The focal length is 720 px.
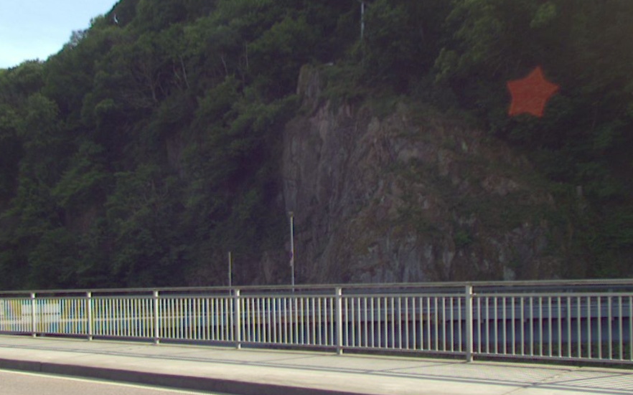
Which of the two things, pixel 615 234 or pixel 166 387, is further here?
pixel 615 234

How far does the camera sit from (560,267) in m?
62.2

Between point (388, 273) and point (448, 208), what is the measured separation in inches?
322

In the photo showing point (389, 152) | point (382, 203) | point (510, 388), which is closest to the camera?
point (510, 388)

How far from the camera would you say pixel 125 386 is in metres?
10.5

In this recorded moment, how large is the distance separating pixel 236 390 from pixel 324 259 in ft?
225

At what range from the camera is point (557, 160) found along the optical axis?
68.6 m

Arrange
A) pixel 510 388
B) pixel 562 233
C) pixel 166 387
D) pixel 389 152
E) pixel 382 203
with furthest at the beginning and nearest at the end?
pixel 389 152 > pixel 382 203 > pixel 562 233 > pixel 166 387 > pixel 510 388

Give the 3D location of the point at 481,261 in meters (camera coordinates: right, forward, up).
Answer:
(14.68, 65.61, -5.70)

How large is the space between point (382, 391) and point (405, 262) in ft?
188

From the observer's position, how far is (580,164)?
72039 millimetres

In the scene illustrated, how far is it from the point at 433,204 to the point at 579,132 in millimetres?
16484

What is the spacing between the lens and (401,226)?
218 feet

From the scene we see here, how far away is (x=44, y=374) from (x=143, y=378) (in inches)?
105

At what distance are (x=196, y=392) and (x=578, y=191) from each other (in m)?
62.2

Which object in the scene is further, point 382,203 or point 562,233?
point 382,203

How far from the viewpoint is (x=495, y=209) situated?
67341 millimetres

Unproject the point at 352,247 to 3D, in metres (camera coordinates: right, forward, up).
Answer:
(3.39, 68.50, -4.67)

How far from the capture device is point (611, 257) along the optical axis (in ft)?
212

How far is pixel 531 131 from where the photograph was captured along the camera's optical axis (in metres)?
70.8

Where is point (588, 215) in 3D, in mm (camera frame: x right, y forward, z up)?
(23892, 66229, -1736)

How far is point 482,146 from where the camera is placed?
72378mm

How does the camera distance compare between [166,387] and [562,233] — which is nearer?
[166,387]
